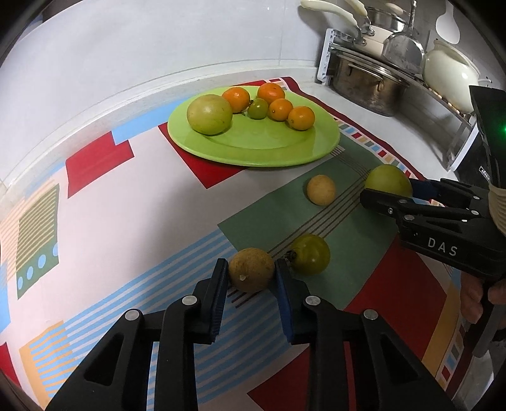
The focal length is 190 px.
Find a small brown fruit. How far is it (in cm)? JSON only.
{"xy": [251, 273], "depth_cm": 10.3}
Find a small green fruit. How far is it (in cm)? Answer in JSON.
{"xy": [257, 108], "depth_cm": 22.4}
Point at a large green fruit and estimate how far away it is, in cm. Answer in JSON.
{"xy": [209, 114], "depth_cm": 18.2}
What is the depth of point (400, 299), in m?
0.11
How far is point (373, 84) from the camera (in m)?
0.29
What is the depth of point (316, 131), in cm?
21.9
